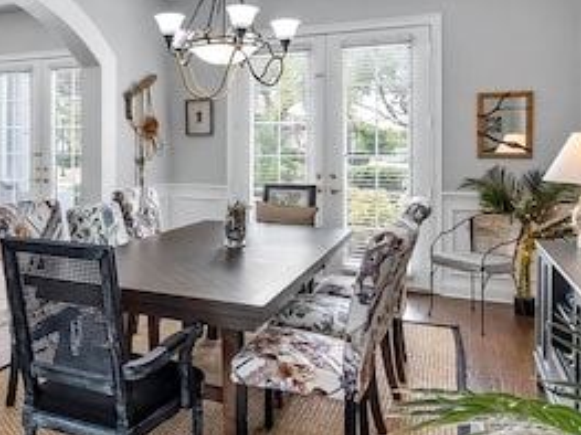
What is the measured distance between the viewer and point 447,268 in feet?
17.5

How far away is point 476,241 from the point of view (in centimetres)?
515

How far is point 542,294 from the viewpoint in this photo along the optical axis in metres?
3.70

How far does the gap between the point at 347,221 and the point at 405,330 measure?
4.66 feet

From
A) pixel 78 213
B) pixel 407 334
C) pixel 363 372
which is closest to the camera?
pixel 363 372

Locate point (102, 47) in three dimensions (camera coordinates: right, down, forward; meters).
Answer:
(-1.54, -1.40, 5.00)

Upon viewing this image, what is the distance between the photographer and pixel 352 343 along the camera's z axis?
8.11 ft

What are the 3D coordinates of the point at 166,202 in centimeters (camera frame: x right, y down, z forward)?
(-126, -16, 633)

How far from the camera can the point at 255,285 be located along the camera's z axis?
2.52 metres

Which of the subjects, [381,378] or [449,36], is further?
[449,36]

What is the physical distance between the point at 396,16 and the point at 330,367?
3.84 m

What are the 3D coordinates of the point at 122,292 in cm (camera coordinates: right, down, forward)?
(-64, 28, 239)

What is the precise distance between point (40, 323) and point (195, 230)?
6.55 feet

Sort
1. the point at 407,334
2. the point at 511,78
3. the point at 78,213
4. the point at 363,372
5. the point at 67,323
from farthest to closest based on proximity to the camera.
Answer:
the point at 511,78, the point at 407,334, the point at 78,213, the point at 363,372, the point at 67,323

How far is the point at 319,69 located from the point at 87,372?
4251 mm

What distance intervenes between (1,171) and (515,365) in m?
5.87

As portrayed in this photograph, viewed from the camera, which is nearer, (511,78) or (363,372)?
(363,372)

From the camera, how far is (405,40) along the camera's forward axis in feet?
18.3

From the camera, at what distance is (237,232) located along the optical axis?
11.1 ft

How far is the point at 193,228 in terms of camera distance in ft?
13.4

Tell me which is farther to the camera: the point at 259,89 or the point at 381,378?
the point at 259,89

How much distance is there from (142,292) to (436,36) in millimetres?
3974

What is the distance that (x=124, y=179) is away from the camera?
5.52 metres
